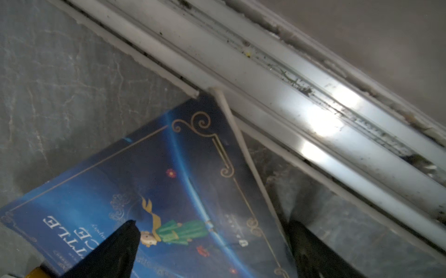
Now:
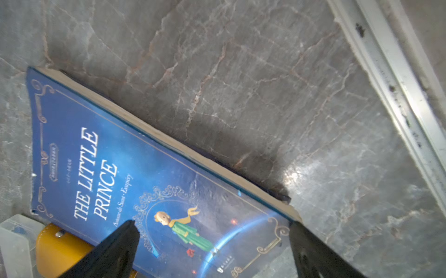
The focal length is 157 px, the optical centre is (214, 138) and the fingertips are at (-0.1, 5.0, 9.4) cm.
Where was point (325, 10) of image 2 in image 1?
[66, 18]
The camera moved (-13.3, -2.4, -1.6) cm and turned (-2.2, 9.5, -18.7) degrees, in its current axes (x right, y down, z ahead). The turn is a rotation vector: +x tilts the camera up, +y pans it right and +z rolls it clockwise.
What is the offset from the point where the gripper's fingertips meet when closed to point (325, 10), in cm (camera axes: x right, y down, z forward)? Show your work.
Same point in image 1: (66, 18)
Lens distortion: small
Corrected for the turn = (66, 18) rotated by (2.2, -9.5, 18.7) degrees = (63, -70)
Disparity in x = 63 - 325 = -262 px
Pixels from centre = 63 - 214 = -151 px
Depth = (focal length · move right - pixels from centre · move ahead) / disparity = (157 · (-13.3) - (-151) · (-1.6)) / (-262) = (-2088.1 - 241.6) / (-262) = -2329.7 / (-262) = 8.9 cm
Right of the camera ≈ 6.4 cm
Down from the camera ≈ -6.8 cm
Offset = (right, down, depth) - fingertips = (6.4, -6.8, 8.9) - (-0.1, 5.0, 9.4) = (6.5, -11.8, -0.5) cm
Is that point where the fingertips would close? no
